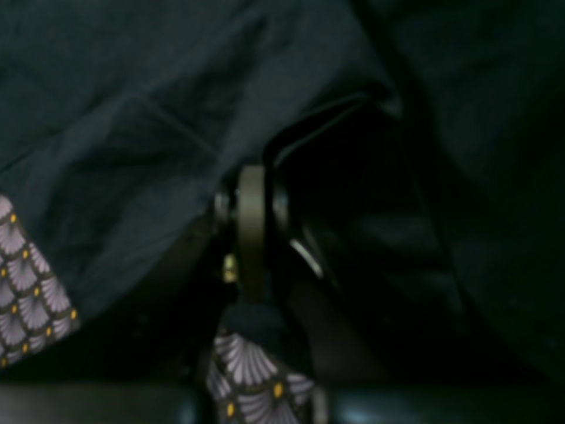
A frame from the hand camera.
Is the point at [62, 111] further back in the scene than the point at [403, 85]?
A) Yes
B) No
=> A)
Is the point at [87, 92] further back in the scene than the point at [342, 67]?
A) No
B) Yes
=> B)
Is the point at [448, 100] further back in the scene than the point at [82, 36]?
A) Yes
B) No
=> B)
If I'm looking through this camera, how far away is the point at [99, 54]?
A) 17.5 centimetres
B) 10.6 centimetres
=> A)
